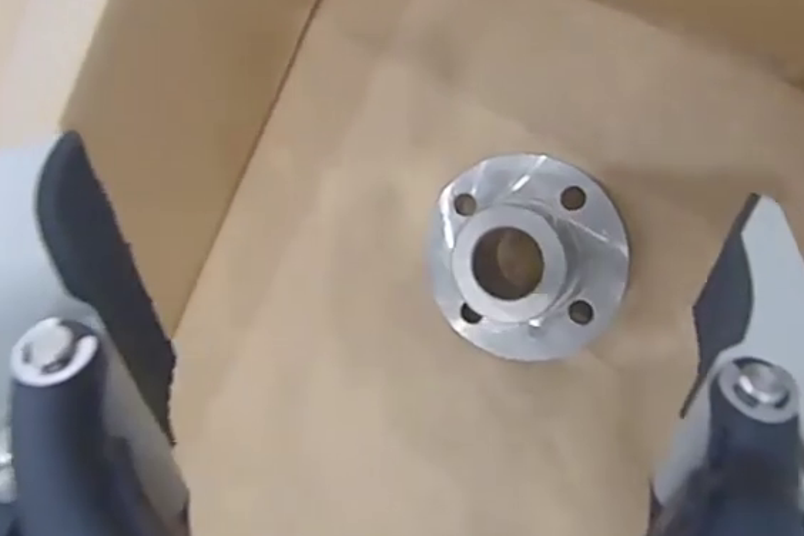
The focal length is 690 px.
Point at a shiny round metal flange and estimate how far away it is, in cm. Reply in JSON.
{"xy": [525, 238], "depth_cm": 18.5}
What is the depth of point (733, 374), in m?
0.084
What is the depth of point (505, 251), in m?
0.186
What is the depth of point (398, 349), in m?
0.205
